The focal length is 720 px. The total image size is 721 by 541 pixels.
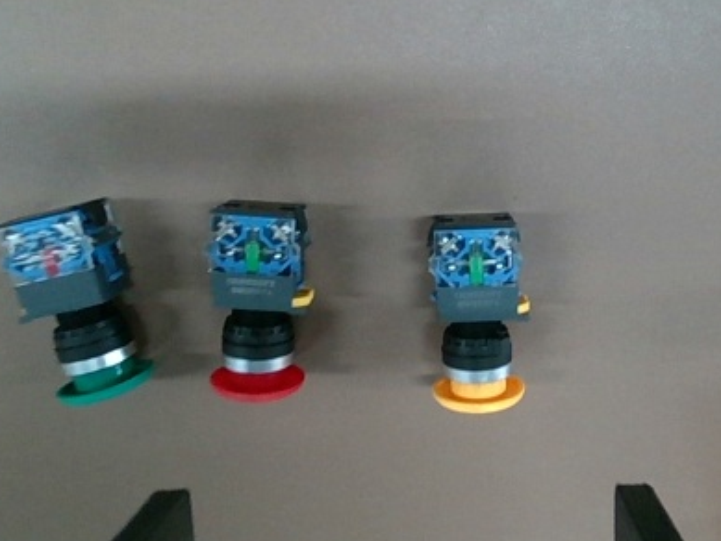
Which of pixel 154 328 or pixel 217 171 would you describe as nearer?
pixel 217 171

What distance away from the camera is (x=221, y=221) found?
28.7 centimetres

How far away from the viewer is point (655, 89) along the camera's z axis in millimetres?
277

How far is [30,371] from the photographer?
0.346 m

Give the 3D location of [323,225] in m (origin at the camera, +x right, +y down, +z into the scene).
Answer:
(-0.015, -0.020, 0.311)

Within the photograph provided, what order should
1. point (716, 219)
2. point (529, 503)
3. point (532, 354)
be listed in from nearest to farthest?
point (716, 219) → point (532, 354) → point (529, 503)

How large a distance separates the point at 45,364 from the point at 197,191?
110mm

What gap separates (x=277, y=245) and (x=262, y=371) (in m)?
0.053

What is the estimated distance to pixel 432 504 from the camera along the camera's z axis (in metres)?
0.347

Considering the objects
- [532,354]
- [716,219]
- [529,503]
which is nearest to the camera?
[716,219]

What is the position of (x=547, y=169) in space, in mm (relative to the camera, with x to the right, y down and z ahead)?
(78, -42, 292)

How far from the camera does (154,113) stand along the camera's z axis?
0.996ft

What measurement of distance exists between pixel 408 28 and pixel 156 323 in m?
0.169

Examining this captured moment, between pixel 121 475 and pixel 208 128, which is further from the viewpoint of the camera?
pixel 121 475

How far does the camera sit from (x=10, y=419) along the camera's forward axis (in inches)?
13.98

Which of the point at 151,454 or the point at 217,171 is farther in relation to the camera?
the point at 151,454

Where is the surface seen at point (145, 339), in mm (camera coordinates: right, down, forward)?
(-95, 31, 336)

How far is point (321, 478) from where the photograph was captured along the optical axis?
1.143ft

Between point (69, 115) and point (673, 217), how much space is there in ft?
0.840

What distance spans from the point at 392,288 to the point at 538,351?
0.072 meters

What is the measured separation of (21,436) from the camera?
35.7cm

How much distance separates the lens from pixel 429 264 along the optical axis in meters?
0.310

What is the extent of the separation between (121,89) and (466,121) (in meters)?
0.141
